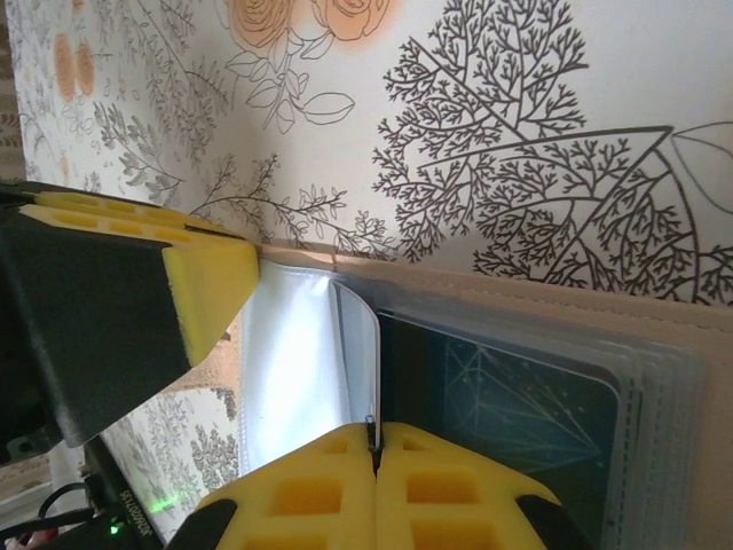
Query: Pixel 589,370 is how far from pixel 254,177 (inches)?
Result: Around 4.6 in.
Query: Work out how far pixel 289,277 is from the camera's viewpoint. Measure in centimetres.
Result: 14.4 cm from the camera.
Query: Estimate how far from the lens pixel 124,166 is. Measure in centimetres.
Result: 23.3 cm or so.
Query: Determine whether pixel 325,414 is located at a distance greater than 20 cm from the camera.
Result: No
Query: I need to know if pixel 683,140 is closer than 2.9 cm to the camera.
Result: No
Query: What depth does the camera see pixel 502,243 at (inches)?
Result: Roughly 3.7 in.
